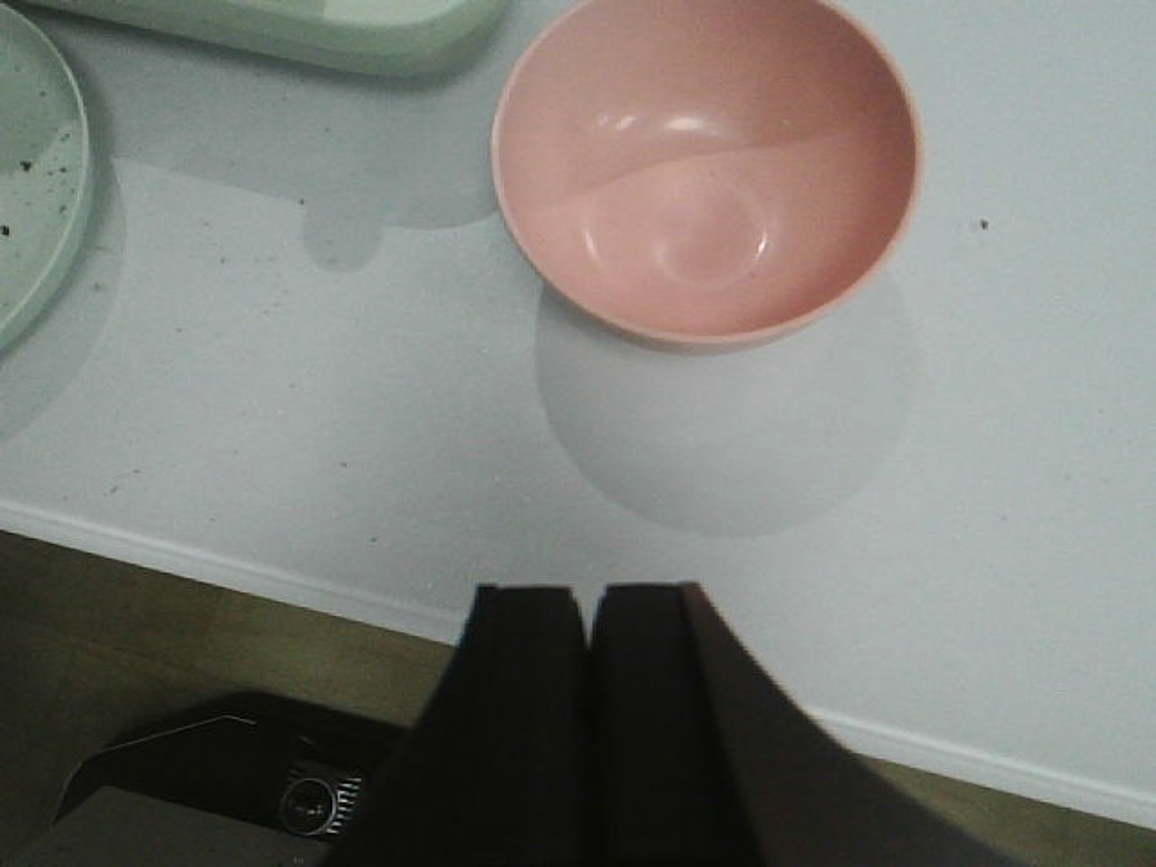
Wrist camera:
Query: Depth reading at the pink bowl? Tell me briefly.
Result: Looks like 12.8 inches.
